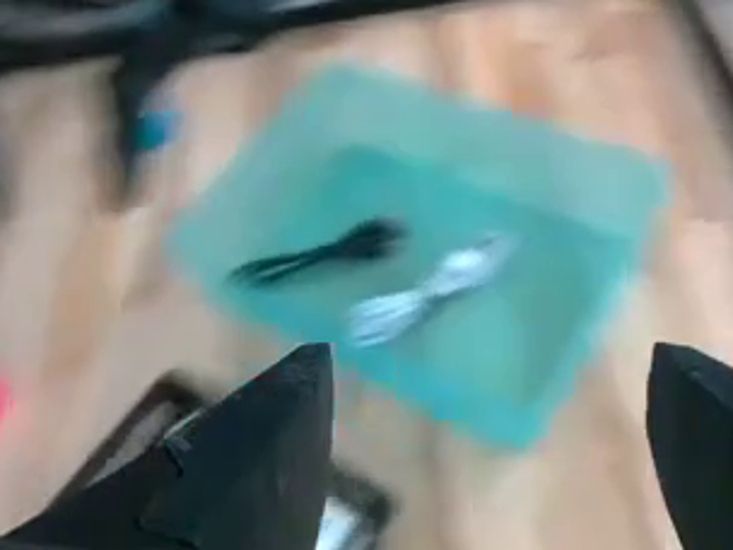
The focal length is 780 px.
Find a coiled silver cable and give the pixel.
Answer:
(432,293)

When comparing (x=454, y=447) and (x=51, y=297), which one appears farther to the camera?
(x=51, y=297)

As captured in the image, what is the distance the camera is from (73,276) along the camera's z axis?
22.44 inches

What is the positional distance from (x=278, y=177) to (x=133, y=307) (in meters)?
0.13

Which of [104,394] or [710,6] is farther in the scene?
[710,6]

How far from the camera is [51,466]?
0.48 meters

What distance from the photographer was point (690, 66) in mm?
583

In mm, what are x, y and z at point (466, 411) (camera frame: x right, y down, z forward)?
(55, 74, 428)

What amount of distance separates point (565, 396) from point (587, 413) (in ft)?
0.05

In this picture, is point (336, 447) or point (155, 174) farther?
point (155, 174)

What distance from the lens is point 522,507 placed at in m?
0.41

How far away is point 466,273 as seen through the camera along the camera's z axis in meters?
0.48

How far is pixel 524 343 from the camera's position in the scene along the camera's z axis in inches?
18.39

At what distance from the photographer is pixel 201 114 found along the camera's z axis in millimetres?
653

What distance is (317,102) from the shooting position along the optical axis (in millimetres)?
550

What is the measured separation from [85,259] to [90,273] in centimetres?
1.5

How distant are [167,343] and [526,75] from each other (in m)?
0.34

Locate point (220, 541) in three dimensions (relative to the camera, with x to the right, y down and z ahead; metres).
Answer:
(-0.012, 0.021, 0.065)
